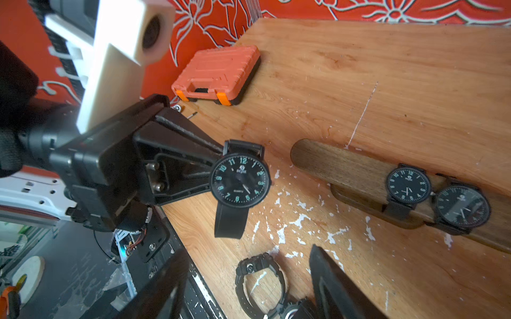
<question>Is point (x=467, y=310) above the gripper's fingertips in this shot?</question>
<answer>no</answer>
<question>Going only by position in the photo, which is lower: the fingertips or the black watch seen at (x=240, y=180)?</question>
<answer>the fingertips</answer>
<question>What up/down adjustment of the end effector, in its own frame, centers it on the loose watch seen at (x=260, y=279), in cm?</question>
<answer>down: 21.3cm</answer>
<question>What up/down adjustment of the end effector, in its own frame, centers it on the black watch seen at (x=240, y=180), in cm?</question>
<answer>up: 2.7cm</answer>
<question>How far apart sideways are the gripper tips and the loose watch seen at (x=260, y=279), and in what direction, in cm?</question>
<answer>right: 1.5cm</answer>
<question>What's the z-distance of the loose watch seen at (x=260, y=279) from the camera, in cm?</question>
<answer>approximately 29.3cm</answer>
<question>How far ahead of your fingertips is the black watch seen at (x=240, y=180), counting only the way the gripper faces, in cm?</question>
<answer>approximately 2.7cm</answer>
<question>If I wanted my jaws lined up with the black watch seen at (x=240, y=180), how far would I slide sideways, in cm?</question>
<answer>left: 0.6cm</answer>
